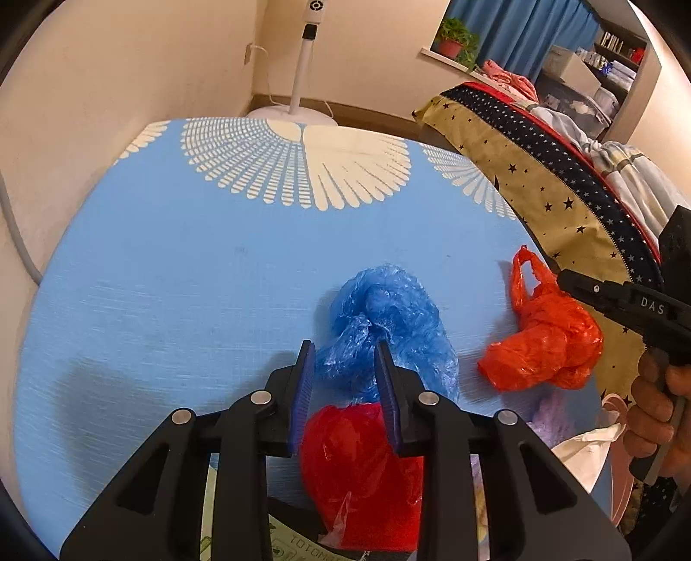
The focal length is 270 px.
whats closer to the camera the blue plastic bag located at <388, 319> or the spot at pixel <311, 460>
The spot at pixel <311, 460>
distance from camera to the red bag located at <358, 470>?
8.2 cm
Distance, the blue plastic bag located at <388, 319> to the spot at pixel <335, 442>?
6.7 cm
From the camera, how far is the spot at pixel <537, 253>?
24.0 cm
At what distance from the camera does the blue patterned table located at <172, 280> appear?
13.3 cm
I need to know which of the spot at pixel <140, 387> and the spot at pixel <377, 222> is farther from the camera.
The spot at pixel <377, 222>
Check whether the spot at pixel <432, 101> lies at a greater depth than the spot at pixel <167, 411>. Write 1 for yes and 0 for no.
1
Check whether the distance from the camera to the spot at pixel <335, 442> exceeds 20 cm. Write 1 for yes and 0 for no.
0
